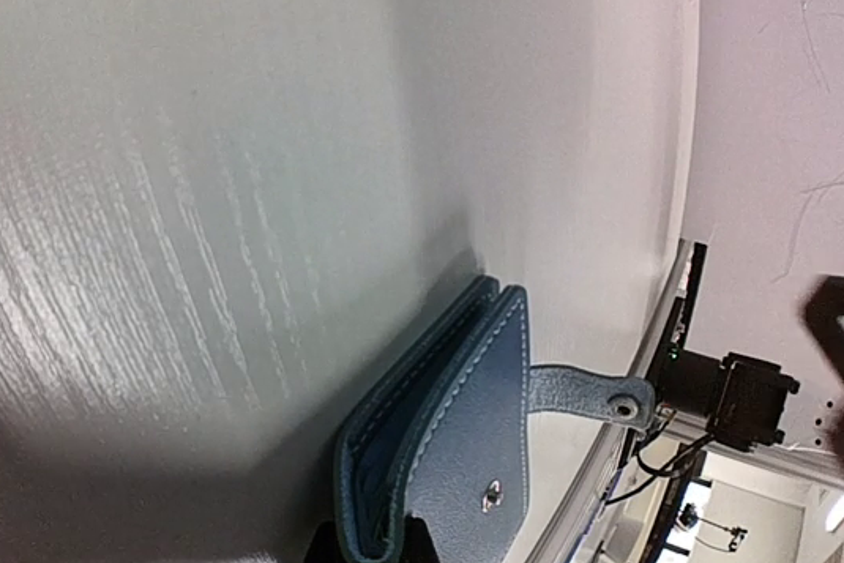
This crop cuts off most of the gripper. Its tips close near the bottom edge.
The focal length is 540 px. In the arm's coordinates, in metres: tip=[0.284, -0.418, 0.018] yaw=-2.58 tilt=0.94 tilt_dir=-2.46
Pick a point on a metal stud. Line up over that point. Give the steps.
Metal stud: pixel (492, 492)
Spot straight below the gripper: (325, 523)
Gap right in the picture ~ 0.043 m
Gap up in the picture ~ -0.016 m (measured in the arm's xy plane; from this camera angle, the point appears above the landing spot)
Picture right, in the arm's axes = (cos(yaw), sin(yaw)) = (cos(-2.58), sin(-2.58)) = (-0.846, -0.533)
Picture up, in the arm's axes = (-sin(yaw), cos(yaw)) = (0.533, -0.846)
Move = gap right * picture right + gap up * picture up = 0.043 * (-0.846, -0.533) + (-0.016) * (0.533, -0.846) = (-0.045, -0.009) m
Target = tip + move = (0.284, -0.418) + (-0.045, -0.009) = (0.239, -0.427) m
Distance to move = sqrt((-0.045)**2 + (-0.009)**2) = 0.046 m
Lined up before moving (within 0.02 m)? 0.046 >= 0.02, so no
